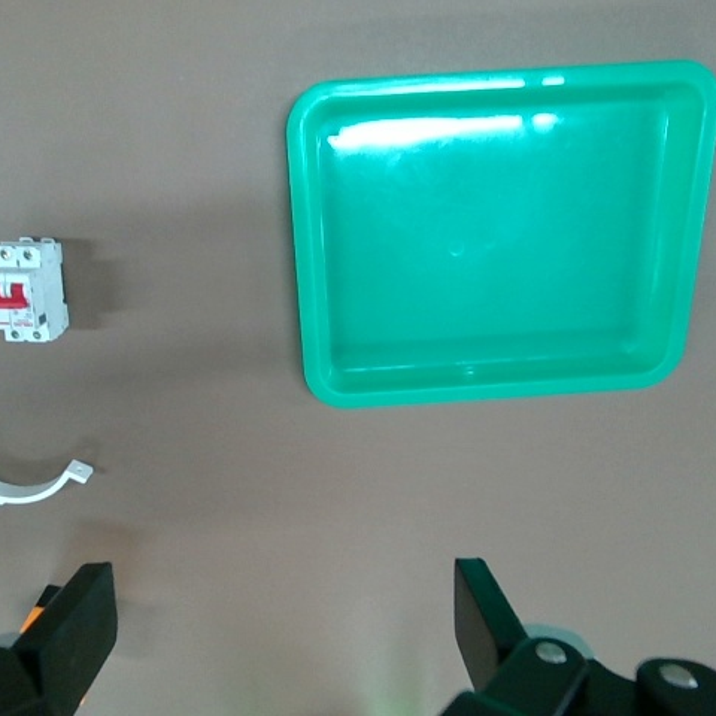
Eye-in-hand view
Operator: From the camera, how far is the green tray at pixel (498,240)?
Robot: 19.3 in.
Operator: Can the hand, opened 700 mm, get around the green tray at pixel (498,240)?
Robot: Yes.
